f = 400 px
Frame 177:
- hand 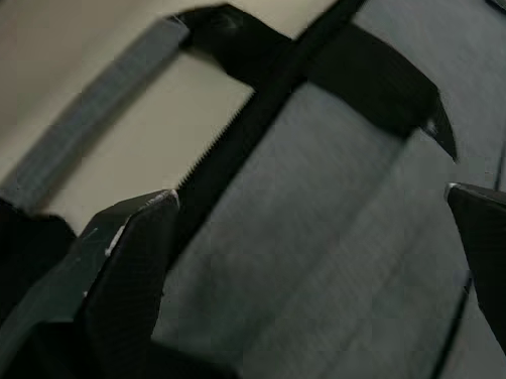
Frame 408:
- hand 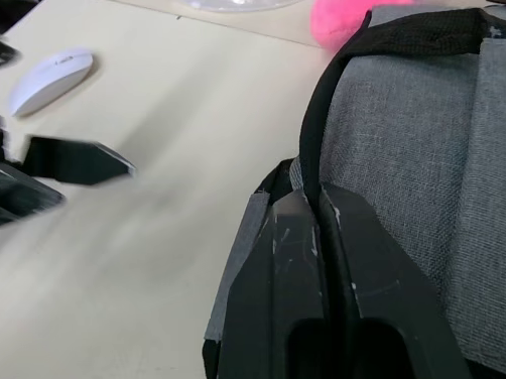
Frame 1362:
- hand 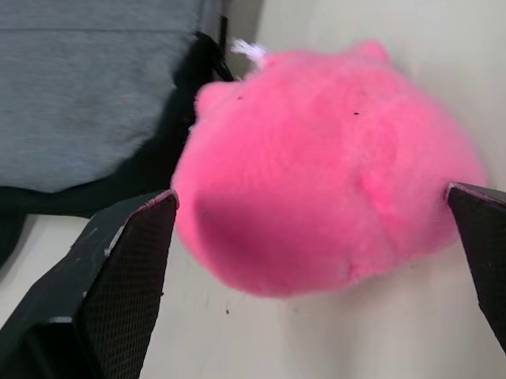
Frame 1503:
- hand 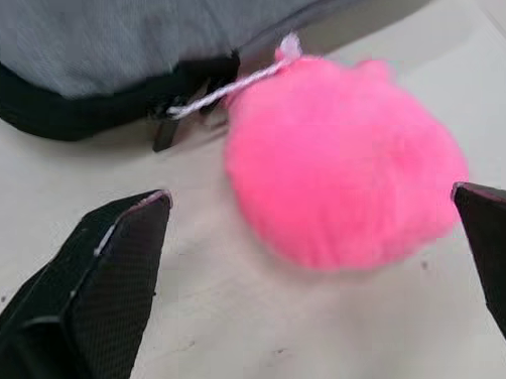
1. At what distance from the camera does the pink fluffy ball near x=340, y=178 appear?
12.8 cm
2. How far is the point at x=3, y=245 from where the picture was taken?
13.3 cm
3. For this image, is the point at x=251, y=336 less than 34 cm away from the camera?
Yes
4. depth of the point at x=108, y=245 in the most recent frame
7.0 cm
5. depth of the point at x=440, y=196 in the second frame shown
9.9 cm
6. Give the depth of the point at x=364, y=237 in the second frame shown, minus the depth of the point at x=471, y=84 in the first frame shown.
-9.7 cm
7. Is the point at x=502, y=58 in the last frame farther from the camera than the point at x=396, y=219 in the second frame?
Yes
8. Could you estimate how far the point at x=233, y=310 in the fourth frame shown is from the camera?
14.2 cm
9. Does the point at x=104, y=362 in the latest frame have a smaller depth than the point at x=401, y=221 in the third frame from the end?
Yes
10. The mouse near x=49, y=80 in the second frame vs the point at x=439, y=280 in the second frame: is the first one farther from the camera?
Yes
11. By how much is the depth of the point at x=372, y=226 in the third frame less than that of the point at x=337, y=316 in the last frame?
4.3 cm
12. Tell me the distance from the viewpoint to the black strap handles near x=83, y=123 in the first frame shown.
14.4 cm
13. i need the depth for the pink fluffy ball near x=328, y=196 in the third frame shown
10.3 cm
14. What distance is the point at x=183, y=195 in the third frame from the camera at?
10.9 cm
